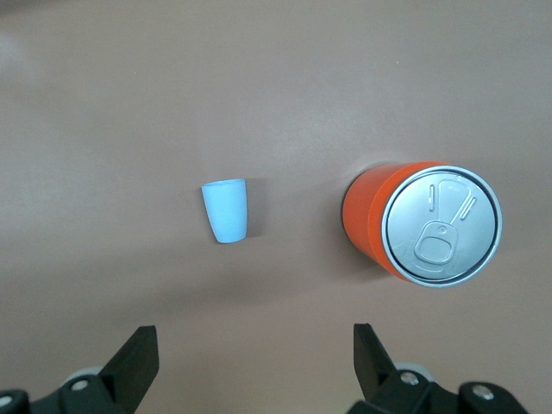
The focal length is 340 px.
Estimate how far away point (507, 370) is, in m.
0.69
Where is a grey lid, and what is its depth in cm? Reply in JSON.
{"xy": [442, 226], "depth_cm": 44.2}
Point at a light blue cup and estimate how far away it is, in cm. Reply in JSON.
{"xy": [225, 197], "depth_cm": 57.3}
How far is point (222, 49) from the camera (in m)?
0.61
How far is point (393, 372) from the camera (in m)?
0.11
